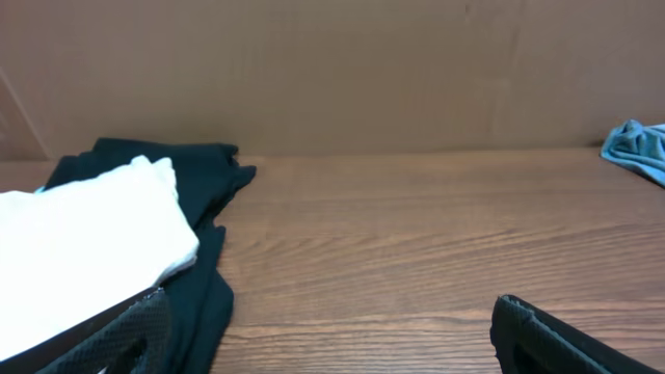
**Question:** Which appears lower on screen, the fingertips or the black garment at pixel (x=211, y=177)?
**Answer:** the fingertips

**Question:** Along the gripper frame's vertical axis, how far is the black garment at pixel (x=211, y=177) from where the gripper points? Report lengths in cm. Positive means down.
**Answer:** 12.7

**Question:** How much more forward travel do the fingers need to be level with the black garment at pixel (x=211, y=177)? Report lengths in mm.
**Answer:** 374

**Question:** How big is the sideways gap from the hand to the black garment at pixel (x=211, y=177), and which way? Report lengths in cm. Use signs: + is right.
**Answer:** -17.7

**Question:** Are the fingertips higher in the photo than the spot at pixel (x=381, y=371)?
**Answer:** yes

